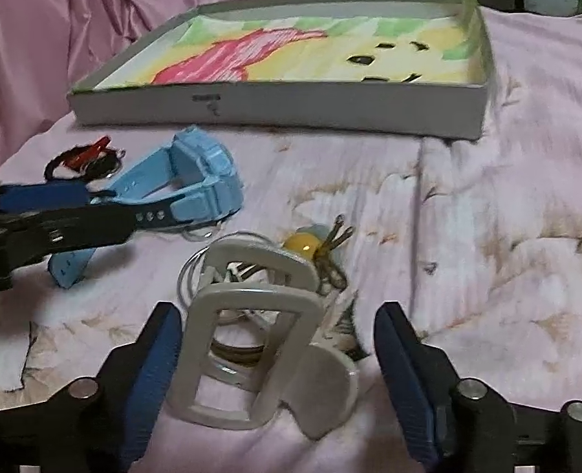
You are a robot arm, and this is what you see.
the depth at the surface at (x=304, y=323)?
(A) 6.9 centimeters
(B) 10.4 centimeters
(B)
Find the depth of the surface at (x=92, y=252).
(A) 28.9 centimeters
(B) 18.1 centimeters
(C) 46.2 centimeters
(B)
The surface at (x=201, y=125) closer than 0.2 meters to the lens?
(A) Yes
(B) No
(B)
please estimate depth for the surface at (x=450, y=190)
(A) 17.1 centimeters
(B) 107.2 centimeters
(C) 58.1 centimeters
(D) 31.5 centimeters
(A)
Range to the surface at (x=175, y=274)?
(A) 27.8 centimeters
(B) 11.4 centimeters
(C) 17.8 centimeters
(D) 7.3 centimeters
(C)
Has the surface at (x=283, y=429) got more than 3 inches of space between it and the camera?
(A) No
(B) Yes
(B)
